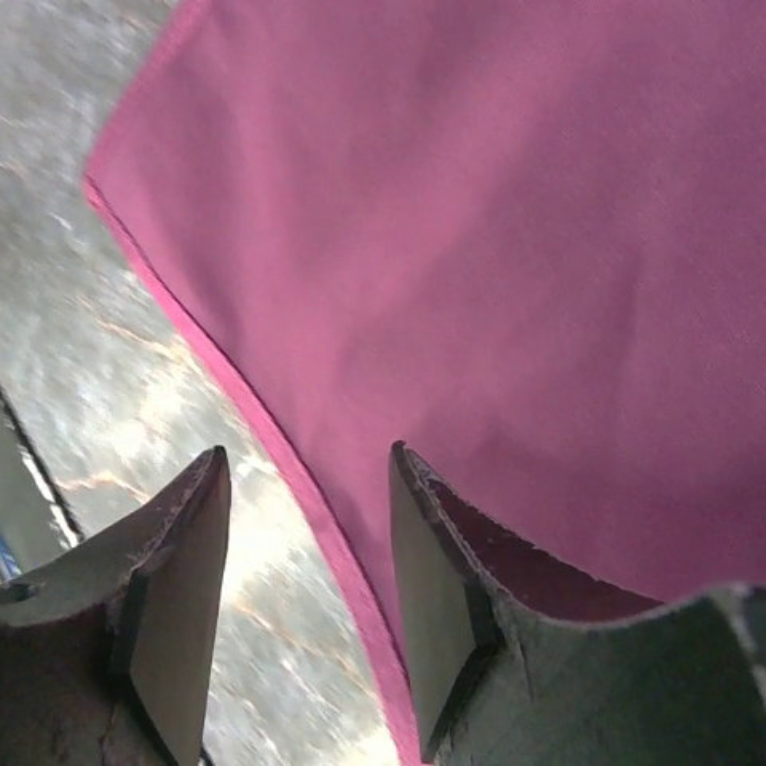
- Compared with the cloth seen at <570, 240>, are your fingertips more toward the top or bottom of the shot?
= bottom
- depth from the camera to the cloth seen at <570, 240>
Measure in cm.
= 14.8
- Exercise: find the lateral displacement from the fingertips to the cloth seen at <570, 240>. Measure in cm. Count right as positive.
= 5.6
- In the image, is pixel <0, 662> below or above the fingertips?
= below
